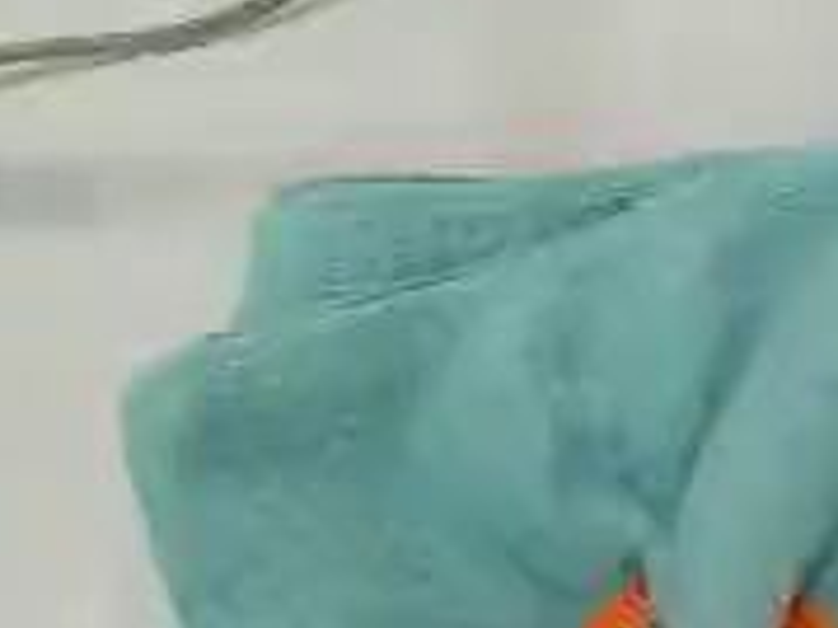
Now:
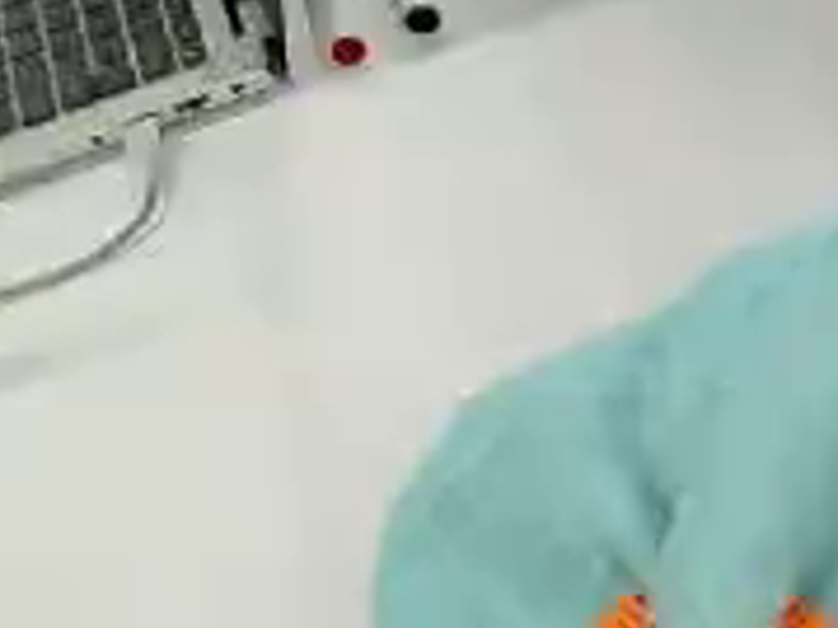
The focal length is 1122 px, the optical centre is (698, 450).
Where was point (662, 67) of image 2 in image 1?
out of view
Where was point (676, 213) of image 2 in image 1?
out of view
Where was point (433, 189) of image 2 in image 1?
out of view
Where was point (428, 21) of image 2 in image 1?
out of view
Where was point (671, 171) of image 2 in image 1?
out of view
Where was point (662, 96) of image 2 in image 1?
out of view
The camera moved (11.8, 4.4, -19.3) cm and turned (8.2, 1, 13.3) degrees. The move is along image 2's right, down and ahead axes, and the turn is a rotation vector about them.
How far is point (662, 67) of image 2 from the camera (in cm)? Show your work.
In image 1: out of view, so can't triangulate
Depth: about 48.2 cm
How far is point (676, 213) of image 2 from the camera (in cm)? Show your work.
In image 1: out of view, so can't triangulate
Depth: about 44.3 cm
